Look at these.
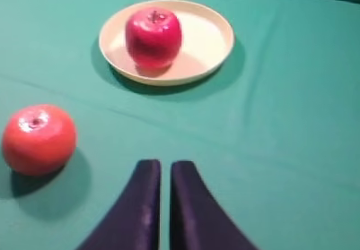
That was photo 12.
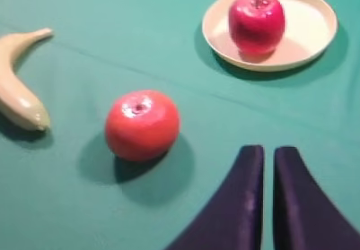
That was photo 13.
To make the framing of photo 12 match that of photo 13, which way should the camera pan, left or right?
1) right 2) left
2
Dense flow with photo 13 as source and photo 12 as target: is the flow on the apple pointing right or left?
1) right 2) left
2
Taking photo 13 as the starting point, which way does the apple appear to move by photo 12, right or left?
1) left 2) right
1
